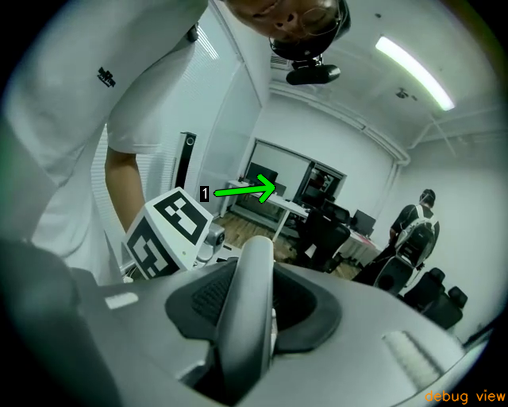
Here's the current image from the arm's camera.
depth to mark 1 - 2.42 m.
